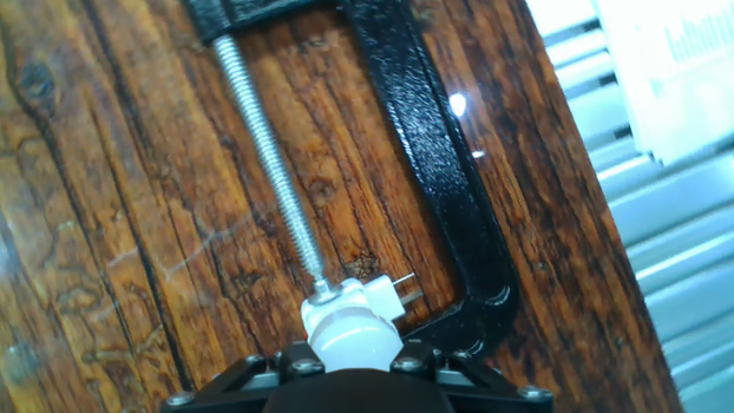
estimated 3D distance, the spot at 123,234 to the spot at 170,263: 1.4 inches
dist the spot at 138,240 to the spot at 490,349: 9.6 inches
distance from camera to the spot at 123,234: 13.5 inches
the spot at 170,263 observed depth: 13.7 inches
